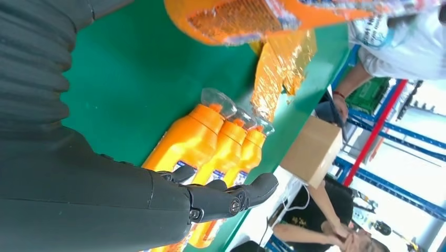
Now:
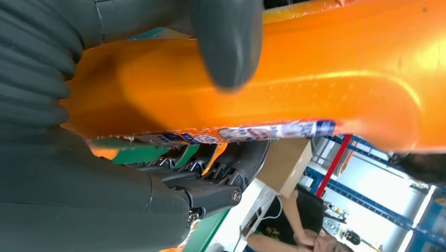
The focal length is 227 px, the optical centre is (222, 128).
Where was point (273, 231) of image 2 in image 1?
[299, 221]
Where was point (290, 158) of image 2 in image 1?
[319, 148]
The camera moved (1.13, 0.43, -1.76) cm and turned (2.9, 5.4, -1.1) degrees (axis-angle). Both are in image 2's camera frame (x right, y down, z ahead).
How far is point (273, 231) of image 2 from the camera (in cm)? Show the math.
Same point in image 1: (299, 221)
Lens distortion: small
With the camera's turn undone = (299, 221) rotated by (-2.9, -5.4, 1.1) degrees = (275, 233)
Parallax in x = 275 - 273 = 2 px, too small to triangulate
Depth ≈ 126.6 cm
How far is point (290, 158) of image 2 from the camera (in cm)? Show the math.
Same point in image 1: (319, 148)
Lens distortion: small
With the camera's turn undone = (319, 148) rotated by (-2.9, -5.4, 1.1) degrees = (295, 160)
Parallax in x = 295 - 290 = 5 px, too small to triangulate
Depth ≈ 78.9 cm
